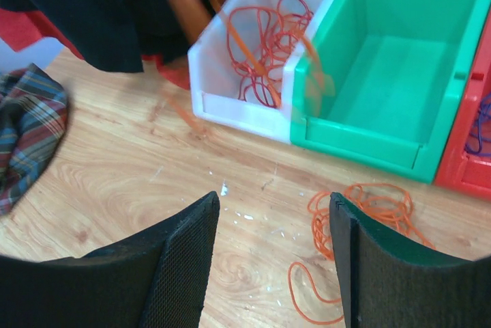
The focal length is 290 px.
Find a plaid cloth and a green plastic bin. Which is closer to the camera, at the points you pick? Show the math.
Plaid cloth: pixel (33, 96), depth: about 40.6 cm
Green plastic bin: pixel (396, 46), depth: about 31.5 cm
Depths: 31.5 < 40.6
Closer to the camera: green plastic bin
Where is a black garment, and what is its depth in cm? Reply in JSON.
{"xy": [117, 30], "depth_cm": 24.2}
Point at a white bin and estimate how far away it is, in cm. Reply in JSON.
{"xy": [260, 119], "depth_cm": 27.3}
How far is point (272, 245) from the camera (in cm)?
25.6
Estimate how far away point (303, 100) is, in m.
0.241
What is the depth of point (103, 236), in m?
0.313
